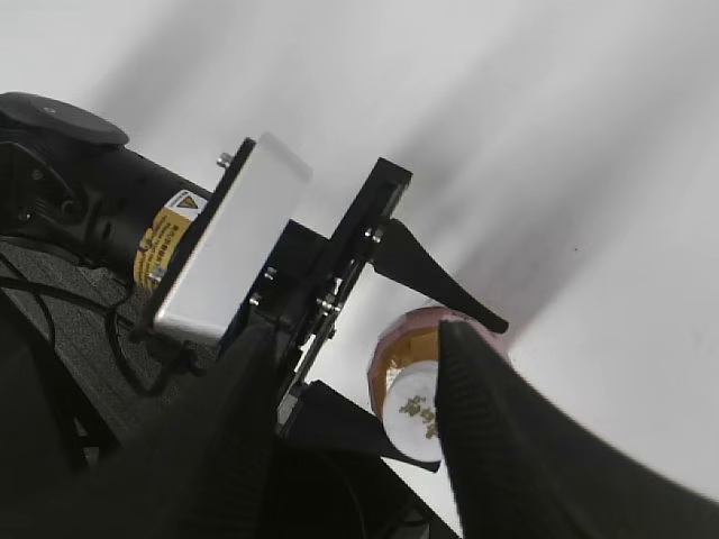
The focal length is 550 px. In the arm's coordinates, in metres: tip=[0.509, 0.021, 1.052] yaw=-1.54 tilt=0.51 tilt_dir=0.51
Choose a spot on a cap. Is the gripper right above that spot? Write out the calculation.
Cap: pixel (415, 412)
Where the gripper would land: (419, 315)
Offset right in the image: about 0.005 m
Offset up in the image: about -0.026 m
Image right, in the arm's axes = (cos(yaw), sin(yaw)) = (cos(-1.54), sin(-1.54)) = (0.031, -1.000)
Image up, in the arm's axes = (-sin(yaw), cos(yaw)) = (1.000, 0.031)
Move = offset right * image right + offset up * image up = 0.005 * (0.031, -1.000) + (-0.026) * (1.000, 0.031) = (-0.026, -0.006) m
Target = tip + move = (0.509, 0.021) + (-0.026, -0.006) = (0.483, 0.015) m
Length of the move = sqrt((-0.026)^2 + (-0.006)^2) = 0.027 m
Lined up (within 0.02 m)? 0.027 >= 0.02, so no
